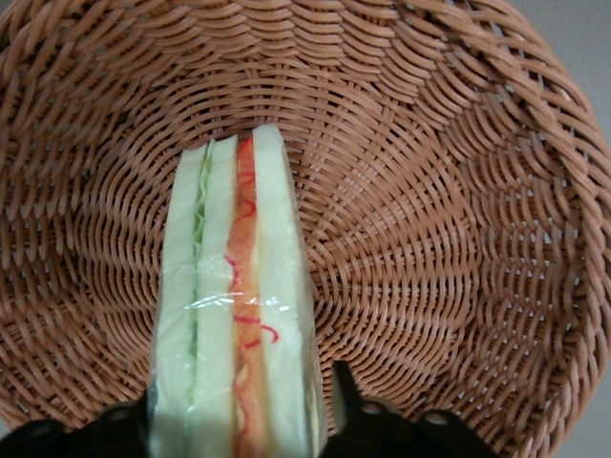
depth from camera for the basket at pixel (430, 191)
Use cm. 18.2 centimeters
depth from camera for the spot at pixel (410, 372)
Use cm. 20.8 centimeters
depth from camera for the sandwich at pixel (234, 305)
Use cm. 11.5 centimeters
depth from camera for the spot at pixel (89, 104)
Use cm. 16.7 centimeters
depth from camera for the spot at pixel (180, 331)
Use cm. 11.4 centimeters
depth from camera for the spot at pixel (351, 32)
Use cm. 14.9 centimeters
